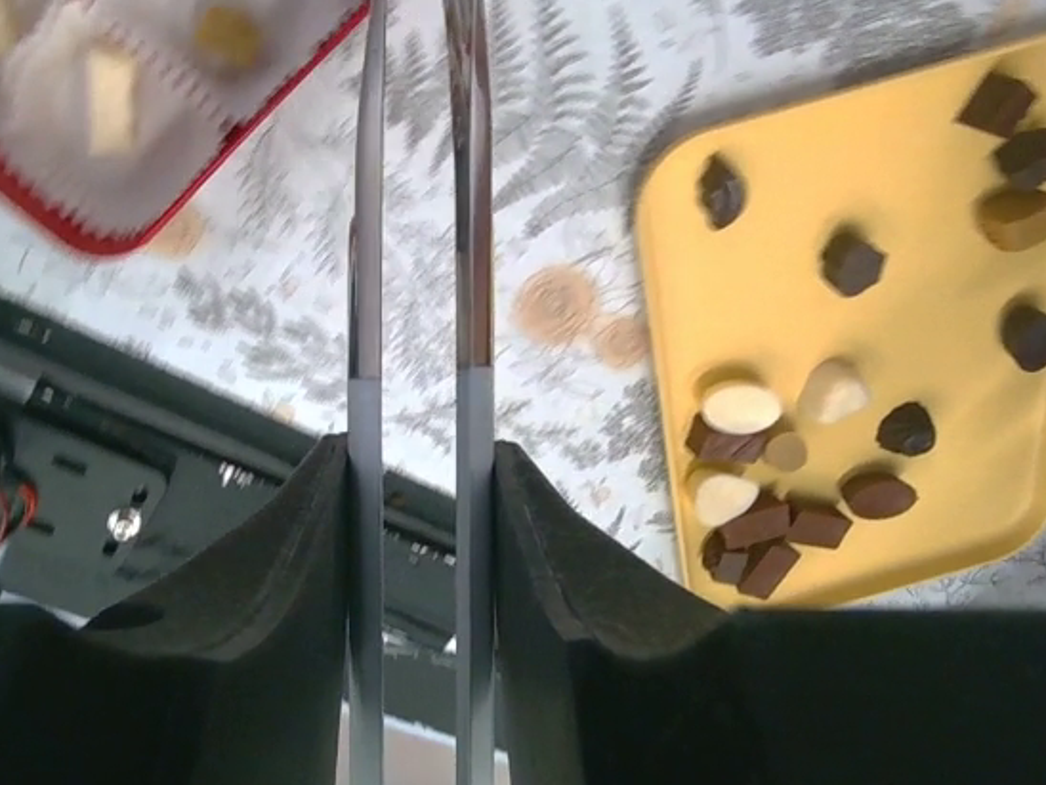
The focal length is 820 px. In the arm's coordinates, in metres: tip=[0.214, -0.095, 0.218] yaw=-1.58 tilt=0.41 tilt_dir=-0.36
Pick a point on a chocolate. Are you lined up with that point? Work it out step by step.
Chocolate: pixel (1033, 153)
Where the gripper would land: (356, 157)
Gap right in the image ≈ 0.295 m
Gap up in the image ≈ -0.001 m
Image right, in the arm's axes = (cos(yaw), sin(yaw)) = (cos(-1.58), sin(-1.58)) = (-0.009, -1.000)
Image up, in the arm's axes = (-sin(yaw), cos(yaw)) = (1.000, -0.009)
Move = gap right × image right + gap up × image up = 0.295 × (-0.009, -1.000) + (-0.001) × (1.000, -0.009) = (-0.004, -0.295) m
New position = tip + move = (0.214, -0.095) + (-0.004, -0.295) = (0.210, -0.390) m
Length of the move = √((-0.004)² + (-0.295)²) = 0.295 m
Lined up (within 0.02 m)? 0.295 ≥ 0.02, so no
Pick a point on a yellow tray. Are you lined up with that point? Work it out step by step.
Yellow tray: pixel (865, 161)
Where the gripper would land: (356, 157)
Gap right in the image ≈ 0.226 m
Gap up in the image ≈ -0.007 m
Image right, in the arm's axes = (cos(yaw), sin(yaw)) = (cos(-1.58), sin(-1.58)) = (-0.009, -1.000)
Image up, in the arm's axes = (-sin(yaw), cos(yaw)) = (1.000, -0.009)
Move = gap right × image right + gap up × image up = 0.226 × (-0.009, -1.000) + (-0.007) × (1.000, -0.009) = (-0.009, -0.226) m
New position = tip + move = (0.214, -0.095) + (-0.009, -0.226) = (0.205, -0.321) m
Length of the move = √((-0.009)² + (-0.226)²) = 0.226 m
Lined up (within 0.02 m)? 0.226 ≥ 0.02, so no
